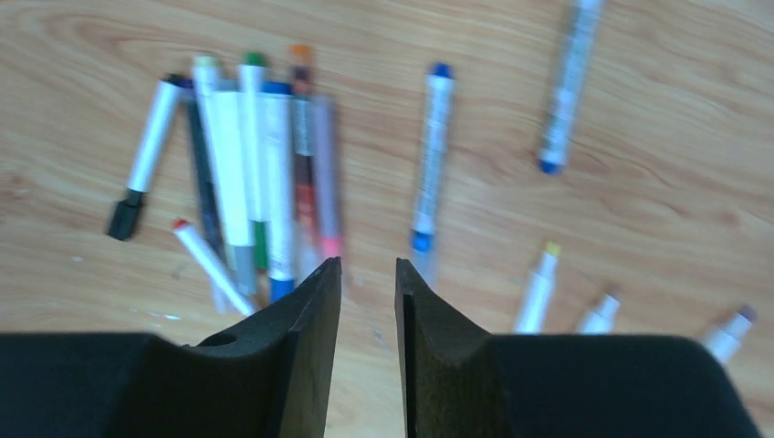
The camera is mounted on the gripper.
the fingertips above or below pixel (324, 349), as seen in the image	above
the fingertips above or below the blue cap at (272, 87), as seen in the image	below
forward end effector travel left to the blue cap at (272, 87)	10.7cm
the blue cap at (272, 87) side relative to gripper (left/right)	left
